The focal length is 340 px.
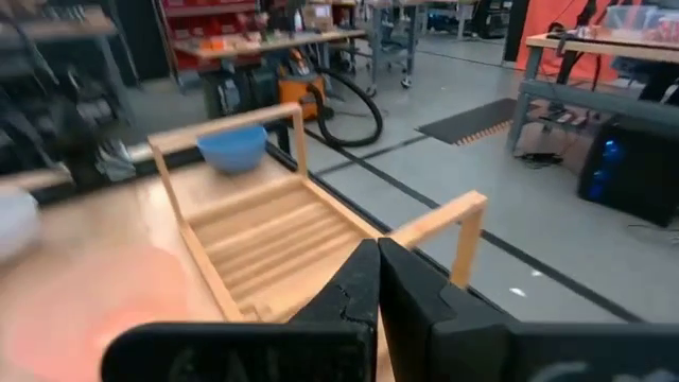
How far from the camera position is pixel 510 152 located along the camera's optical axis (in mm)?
2611

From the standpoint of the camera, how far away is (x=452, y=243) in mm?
1766

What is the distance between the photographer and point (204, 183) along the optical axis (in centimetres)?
71.1

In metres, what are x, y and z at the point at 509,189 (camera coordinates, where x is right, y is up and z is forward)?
(1.076, 0.027, 2.180)

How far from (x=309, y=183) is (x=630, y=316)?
4.928 ft

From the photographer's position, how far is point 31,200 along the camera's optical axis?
1.790ft

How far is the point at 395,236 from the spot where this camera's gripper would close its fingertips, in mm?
187

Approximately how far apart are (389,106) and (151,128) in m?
2.280

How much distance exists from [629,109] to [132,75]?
4.405 meters

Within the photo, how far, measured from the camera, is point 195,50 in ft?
9.228

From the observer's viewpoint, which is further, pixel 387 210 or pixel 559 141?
pixel 559 141

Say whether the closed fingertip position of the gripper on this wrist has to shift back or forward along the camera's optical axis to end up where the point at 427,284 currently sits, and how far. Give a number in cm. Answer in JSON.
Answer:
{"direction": "back", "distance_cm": 3.7}

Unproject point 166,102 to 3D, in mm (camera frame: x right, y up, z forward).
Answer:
(-1894, 986, 3678)

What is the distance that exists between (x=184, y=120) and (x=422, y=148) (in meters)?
2.200

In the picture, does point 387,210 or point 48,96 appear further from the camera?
point 387,210

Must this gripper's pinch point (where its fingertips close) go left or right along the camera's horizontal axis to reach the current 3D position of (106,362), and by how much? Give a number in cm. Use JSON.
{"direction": "left", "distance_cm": 3.5}

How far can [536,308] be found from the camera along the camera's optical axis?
4.651 ft

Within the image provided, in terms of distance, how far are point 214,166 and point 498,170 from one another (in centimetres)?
215.2

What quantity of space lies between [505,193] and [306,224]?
1.912 m

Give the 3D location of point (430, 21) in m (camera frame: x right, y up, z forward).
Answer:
(1.650, 3.193, 6.326)

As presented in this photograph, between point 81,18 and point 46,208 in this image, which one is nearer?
point 46,208

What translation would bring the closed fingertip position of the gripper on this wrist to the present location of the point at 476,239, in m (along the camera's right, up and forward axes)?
(0.132, -0.030, 0.251)

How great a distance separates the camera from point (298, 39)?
3.027m

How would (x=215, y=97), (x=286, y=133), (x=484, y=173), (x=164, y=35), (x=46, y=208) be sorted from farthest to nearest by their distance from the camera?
(x=164, y=35)
(x=215, y=97)
(x=484, y=173)
(x=286, y=133)
(x=46, y=208)

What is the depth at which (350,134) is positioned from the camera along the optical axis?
2956 millimetres

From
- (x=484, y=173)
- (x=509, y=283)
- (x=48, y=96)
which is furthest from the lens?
(x=484, y=173)

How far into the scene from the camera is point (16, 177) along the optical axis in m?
0.712
